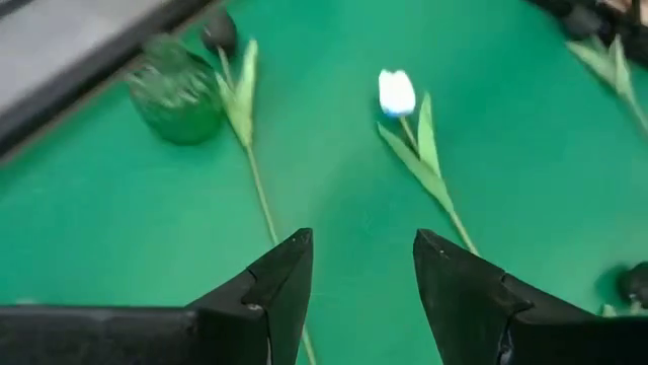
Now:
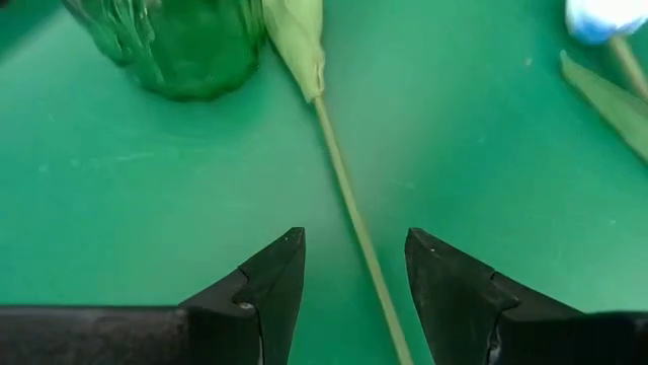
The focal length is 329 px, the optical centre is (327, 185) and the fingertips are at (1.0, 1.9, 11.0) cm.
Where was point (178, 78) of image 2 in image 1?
[179, 134]
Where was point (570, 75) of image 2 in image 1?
[383, 135]
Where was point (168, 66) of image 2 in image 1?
[175, 129]
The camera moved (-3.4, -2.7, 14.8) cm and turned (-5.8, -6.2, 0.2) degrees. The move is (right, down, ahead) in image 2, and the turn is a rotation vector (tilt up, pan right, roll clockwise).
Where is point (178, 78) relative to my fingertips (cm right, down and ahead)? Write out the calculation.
In image 1: (179, 134)
Lens distortion: small
Corrected for the turn = (179, 134) rotated by (5.8, 6.2, -0.2) degrees = (217, 103)
Parallax in x = 217 - 178 = 39 px
Pixels from centre = 217 - 327 = -110 px
Depth = (focal length × move right - pixels from centre × move ahead) / parallax = (329 × (-3.4) - (-110) × 14.8) / 39 = (-1118.6 - (-1628)) / 39 = 509.4 / 39 = 13.1 cm
Right of the camera = (x - centre x) × depth / focal length = (178 - 327) × 13.1 / 329 = -5.9 cm
Down from the camera = (y - centre y) × depth / focal length = (78 - 185) × 13.1 / 329 = -4.3 cm
Offset = (right, down, depth) - fingertips = (-5.9, -4.3, 13.1) - (1.0, 1.9, 11.0) = (-6.9, -6.2, 2.1) cm
Between the fingers? no
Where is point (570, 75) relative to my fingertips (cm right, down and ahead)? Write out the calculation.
In image 1: (383, 135)
Lens distortion: small
Corrected for the turn = (383, 135) rotated by (5.8, 6.2, -0.2) degrees = (422, 98)
Parallax in x = 422 - 570 = -148 px
Pixels from centre = 422 - 327 = 95 px
Depth = (focal length × move right - pixels from centre × move ahead) / parallax = (329 × (-3.4) - 95 × 14.8) / (-148) = (-1118.6 - 1406) / (-148) = -2524.6 / (-148) = 17.1 cm
Right of the camera ≈ 12.8 cm
Down from the camera ≈ -5.8 cm
Offset = (right, down, depth) - fingertips = (12.8, -5.8, 17.1) - (1.0, 1.9, 11.0) = (11.8, -7.7, 6.1) cm
Between the fingers? no
